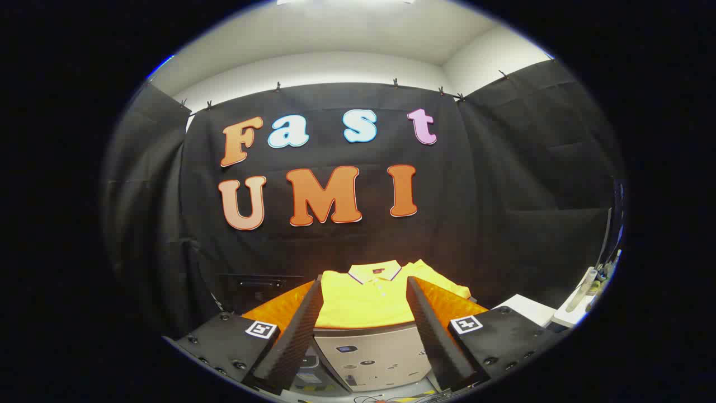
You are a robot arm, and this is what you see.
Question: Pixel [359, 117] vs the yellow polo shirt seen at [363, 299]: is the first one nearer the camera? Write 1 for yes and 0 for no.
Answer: 0

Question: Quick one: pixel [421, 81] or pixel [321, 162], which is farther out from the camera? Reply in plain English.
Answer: Pixel [421, 81] is farther.

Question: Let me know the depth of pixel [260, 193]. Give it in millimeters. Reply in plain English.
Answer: Roughly 853mm from the viewpoint.

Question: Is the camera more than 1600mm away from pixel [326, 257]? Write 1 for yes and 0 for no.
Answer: 0

